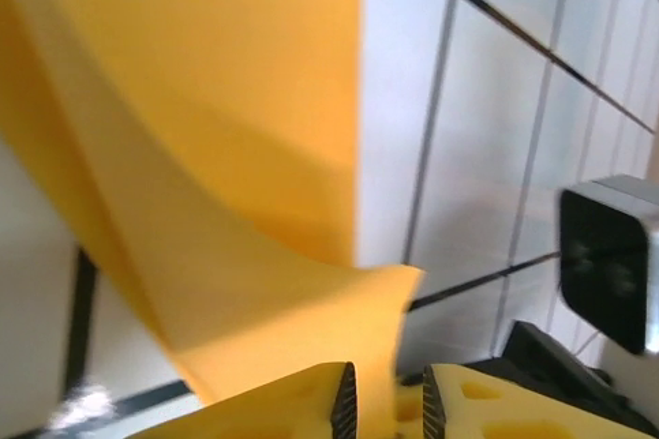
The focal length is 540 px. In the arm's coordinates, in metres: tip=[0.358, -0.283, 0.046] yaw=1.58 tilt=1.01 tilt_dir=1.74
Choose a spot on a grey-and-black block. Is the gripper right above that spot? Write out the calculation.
Grey-and-black block: pixel (637, 262)
Going straight down, the gripper lands at: (263, 333)
Offset right in the picture ≈ 0.074 m
Offset up in the picture ≈ 0.001 m
Picture right, in the arm's axes = (cos(yaw), sin(yaw)) = (cos(1.58), sin(1.58)) = (-0.009, 1.000)
Picture up, in the arm's axes = (-sin(yaw), cos(yaw)) = (-1.000, -0.009)
Move = offset right * picture right + offset up * picture up = 0.074 * (-0.009, 1.000) + 0.001 * (-1.000, -0.009) = (-0.002, 0.074) m
Target = tip + move = (0.358, -0.283) + (-0.002, 0.074) = (0.356, -0.209) m
Length of the move = sqrt((-0.002)^2 + 0.074^2) = 0.074 m
Lined up (within 0.02 m)? 0.074 >= 0.02, so no
